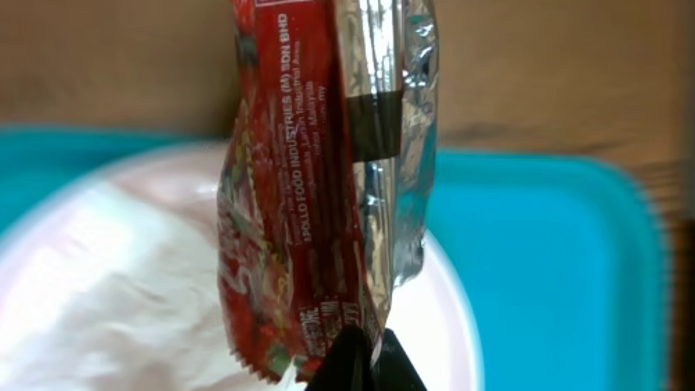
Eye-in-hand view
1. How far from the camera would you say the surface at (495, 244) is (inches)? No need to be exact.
8 inches
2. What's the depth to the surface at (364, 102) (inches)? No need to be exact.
3 inches
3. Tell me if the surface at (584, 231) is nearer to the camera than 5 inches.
No
